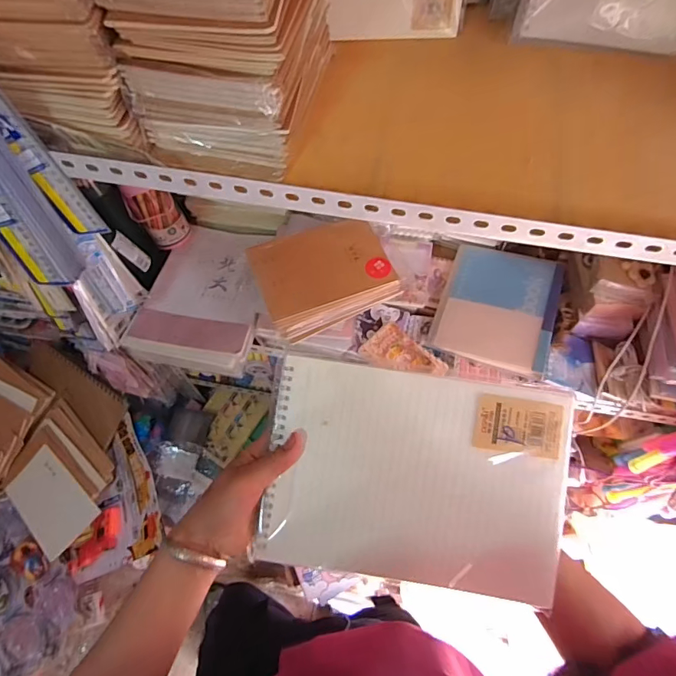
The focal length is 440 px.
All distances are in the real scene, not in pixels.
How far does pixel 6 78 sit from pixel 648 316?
86.0cm

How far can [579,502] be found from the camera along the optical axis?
99.9cm

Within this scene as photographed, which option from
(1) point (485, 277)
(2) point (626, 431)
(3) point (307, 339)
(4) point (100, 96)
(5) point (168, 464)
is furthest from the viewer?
(5) point (168, 464)

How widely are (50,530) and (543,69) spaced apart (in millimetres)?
1202

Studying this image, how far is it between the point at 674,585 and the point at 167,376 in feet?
4.281

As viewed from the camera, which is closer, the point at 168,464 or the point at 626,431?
the point at 626,431

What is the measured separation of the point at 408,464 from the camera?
1.243ft

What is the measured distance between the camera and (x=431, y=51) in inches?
20.72

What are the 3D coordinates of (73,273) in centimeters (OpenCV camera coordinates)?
(-31.0, -7.6, 51.3)

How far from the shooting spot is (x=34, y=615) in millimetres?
902

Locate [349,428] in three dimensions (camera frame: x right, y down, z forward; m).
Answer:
(0.010, 0.078, 0.379)

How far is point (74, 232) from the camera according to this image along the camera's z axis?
20.21 inches

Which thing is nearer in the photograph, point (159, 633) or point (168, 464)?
point (159, 633)

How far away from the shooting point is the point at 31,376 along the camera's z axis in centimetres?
104.0

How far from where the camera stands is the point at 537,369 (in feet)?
2.213

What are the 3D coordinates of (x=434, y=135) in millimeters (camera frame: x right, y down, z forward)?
(104, -220, 476)

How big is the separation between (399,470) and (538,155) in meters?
0.344

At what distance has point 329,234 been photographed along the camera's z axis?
694mm

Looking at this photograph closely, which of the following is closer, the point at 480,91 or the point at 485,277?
the point at 480,91

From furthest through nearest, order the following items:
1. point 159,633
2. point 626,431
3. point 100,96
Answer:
point 626,431
point 100,96
point 159,633

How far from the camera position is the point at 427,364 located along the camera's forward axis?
2.304ft

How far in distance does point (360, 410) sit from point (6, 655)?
1.042m

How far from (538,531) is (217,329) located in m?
0.507
